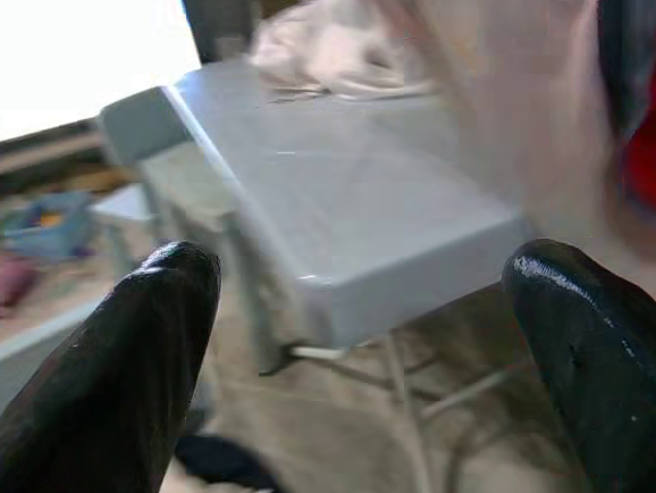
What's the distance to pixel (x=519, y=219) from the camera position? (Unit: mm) about 264 millimetres
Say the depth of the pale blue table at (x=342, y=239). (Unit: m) about 0.263 metres
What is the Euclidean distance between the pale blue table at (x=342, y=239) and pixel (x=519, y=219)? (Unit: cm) about 10.4 centimetres
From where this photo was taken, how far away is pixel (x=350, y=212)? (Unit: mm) about 288 millimetres
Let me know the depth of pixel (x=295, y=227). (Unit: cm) about 28.1 centimetres
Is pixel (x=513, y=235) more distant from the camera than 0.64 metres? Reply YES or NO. NO
